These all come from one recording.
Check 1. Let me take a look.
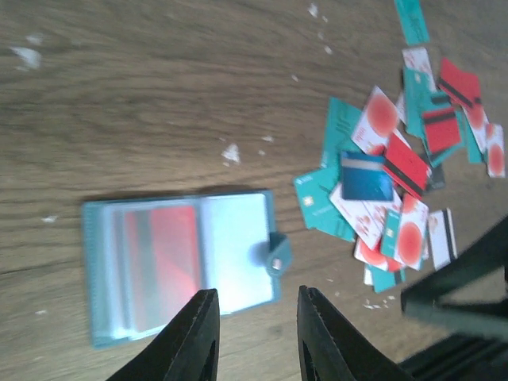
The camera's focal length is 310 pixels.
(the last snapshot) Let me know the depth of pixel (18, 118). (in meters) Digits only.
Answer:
0.207
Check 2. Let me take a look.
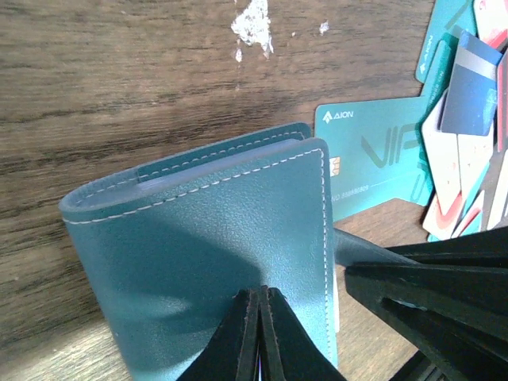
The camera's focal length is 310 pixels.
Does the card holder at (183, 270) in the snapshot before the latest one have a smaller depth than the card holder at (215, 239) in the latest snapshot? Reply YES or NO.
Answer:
NO
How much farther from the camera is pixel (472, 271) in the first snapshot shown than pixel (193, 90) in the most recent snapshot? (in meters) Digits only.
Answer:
0.052
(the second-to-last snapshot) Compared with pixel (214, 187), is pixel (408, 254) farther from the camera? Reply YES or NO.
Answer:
YES
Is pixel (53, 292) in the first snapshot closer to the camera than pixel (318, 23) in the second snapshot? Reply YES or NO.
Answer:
NO
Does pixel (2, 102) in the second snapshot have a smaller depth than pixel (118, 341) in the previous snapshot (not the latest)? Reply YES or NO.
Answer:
YES
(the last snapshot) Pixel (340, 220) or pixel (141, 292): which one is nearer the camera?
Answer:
pixel (141, 292)
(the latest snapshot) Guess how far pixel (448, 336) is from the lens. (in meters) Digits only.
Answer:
0.108
